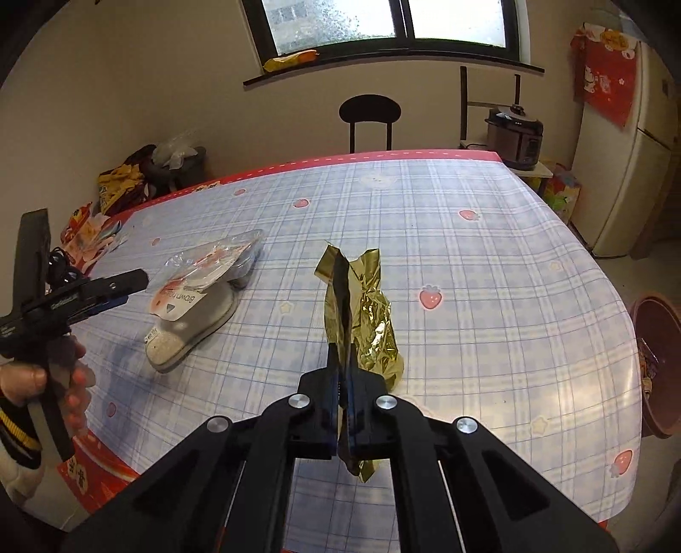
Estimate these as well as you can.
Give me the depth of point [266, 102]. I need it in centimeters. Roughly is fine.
101 cm.
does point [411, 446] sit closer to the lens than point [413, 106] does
Yes.
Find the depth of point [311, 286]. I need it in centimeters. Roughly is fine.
31 cm.
